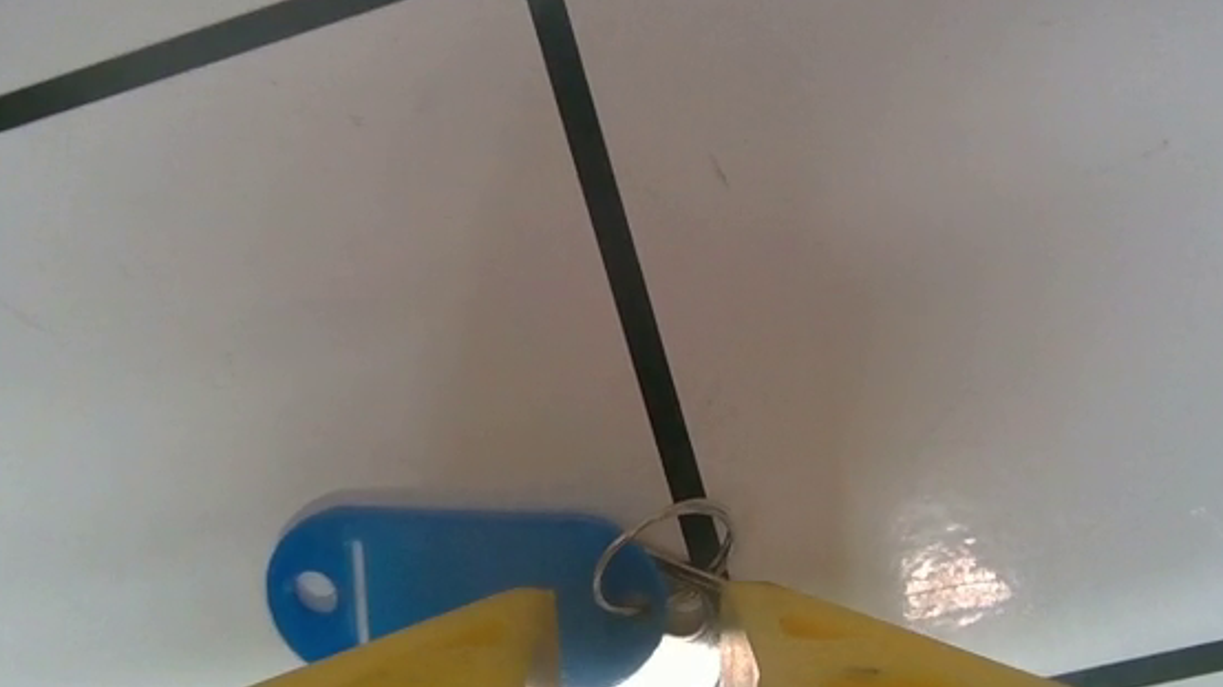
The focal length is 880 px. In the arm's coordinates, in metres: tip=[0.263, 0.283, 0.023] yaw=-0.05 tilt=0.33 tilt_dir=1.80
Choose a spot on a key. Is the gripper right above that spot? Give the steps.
Key: at (676, 679)
Going straight down, the gripper lands at: (646, 584)
Error right in the image ≈ 0.004 m
Error up in the image ≈ -0.014 m
Image right, in the arm's axes = (cos(yaw), sin(yaw)) = (cos(-0.05), sin(-0.05)) = (0.999, -0.050)
Image up, in the arm's axes = (-sin(yaw), cos(yaw)) = (0.050, 0.999)
Move = error right × image right + error up × image up = 0.004 × (0.999, -0.050) + (-0.014) × (0.050, 0.999) = (0.003, -0.014) m
Goal = tip + move = (0.263, 0.283) + (0.003, -0.014) = (0.266, 0.269) m
Distance to move = √(0.003² + (-0.014)²) = 0.014 m
Lined up (within 0.02 m)? 0.014 < 0.02, so yes
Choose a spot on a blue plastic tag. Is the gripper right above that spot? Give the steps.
Blue plastic tag: at (358, 573)
Going straight down, the gripper lands at: (646, 584)
Error right in the image ≈ -0.034 m
Error up in the image ≈ 0.000 m
Image right, in the arm's axes = (cos(yaw), sin(yaw)) = (cos(-0.05), sin(-0.05)) = (0.999, -0.050)
Image up, in the arm's axes = (-sin(yaw), cos(yaw)) = (0.050, 0.999)
Move = error right × image right + error up × image up = -0.034 × (0.999, -0.050) + 0.000 × (0.050, 0.999) = (-0.034, 0.002) m
Goal = tip + move = (0.263, 0.283) + (-0.034, 0.002) = (0.229, 0.285) m
Distance to move = √((-0.034)² + 0.002²) = 0.034 m
Lined up (within 0.02 m)? 0.034 ≥ 0.02, so no
